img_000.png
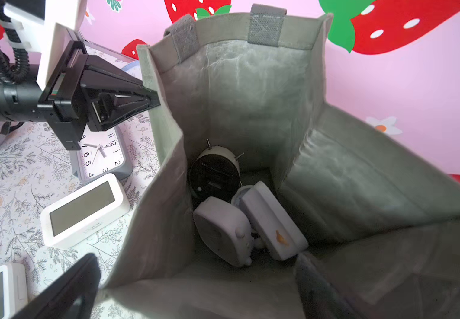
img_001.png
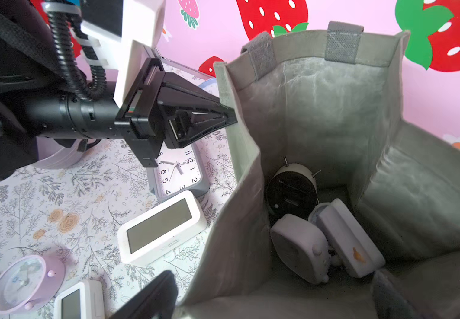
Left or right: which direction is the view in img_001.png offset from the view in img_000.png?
left
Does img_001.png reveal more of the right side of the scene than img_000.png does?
no
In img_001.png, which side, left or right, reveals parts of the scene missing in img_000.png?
left
